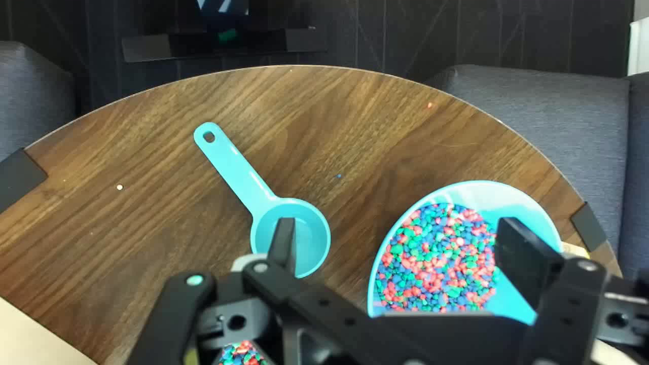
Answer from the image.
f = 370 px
**Question:** Depth check: which is nearer the camera, the spot at (243, 311) or the blue measuring cup @ (310, 239)?
**Answer:** the spot at (243, 311)

**Question:** Estimate the camera's range to the spot at (573, 281). Give it in millimetres. Say it as you would aloud.
**Answer:** one hundred six millimetres

**Question:** Is the spot at (410, 36) at a shallower depth than the spot at (218, 122)? Yes or no?
**Answer:** no

**Question:** Which one is more in the foreground, the spot at (484, 307) or the spot at (3, 216)?
**Answer:** the spot at (3, 216)

**Question:** In this picture, how far from the camera is the spot at (246, 203) in millimetres? Say it as you would aloud.
**Answer:** three hundred four millimetres

